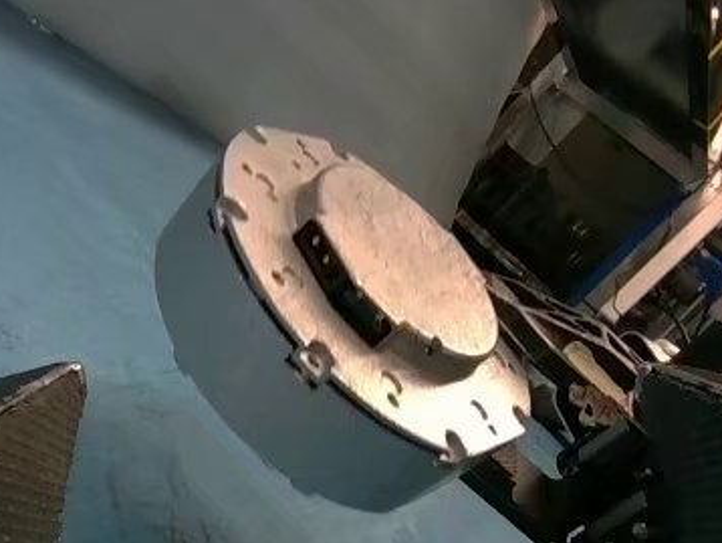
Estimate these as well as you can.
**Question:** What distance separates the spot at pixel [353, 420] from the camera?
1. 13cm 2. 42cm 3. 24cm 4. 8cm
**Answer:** 1. 13cm

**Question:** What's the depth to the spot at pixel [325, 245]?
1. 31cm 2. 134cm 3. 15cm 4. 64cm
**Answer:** 3. 15cm

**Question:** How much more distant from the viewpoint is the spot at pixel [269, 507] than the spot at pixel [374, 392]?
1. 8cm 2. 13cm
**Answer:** 2. 13cm

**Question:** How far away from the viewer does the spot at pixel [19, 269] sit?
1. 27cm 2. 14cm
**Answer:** 1. 27cm

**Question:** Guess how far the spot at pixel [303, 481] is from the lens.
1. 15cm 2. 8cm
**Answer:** 1. 15cm

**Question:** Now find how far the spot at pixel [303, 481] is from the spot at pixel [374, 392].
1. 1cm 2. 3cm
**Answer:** 2. 3cm

